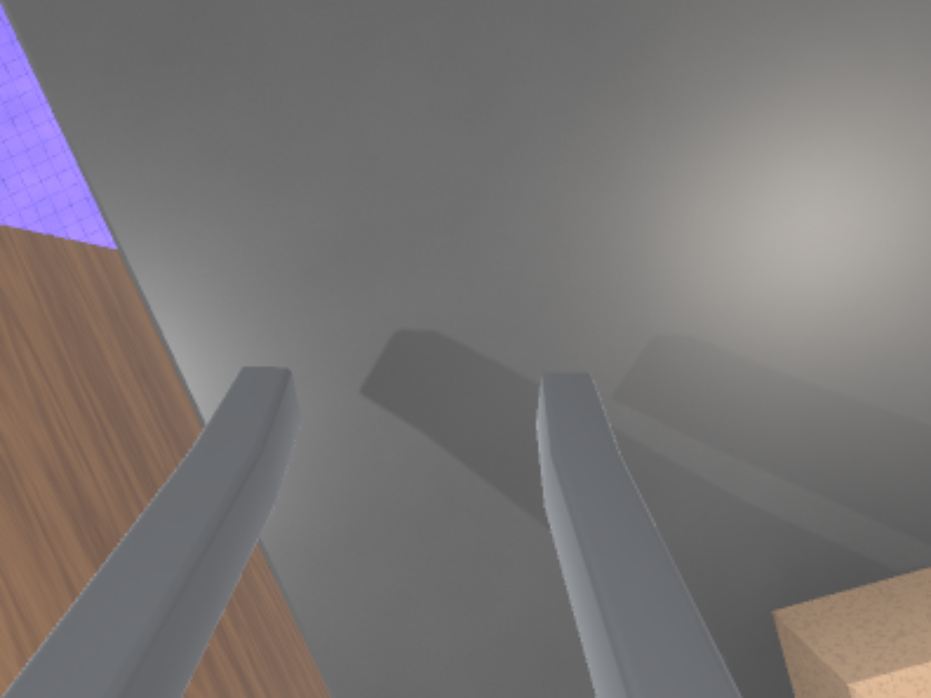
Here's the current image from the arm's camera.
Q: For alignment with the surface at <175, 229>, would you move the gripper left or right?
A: left
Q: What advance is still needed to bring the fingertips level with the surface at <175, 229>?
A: 4.0 cm
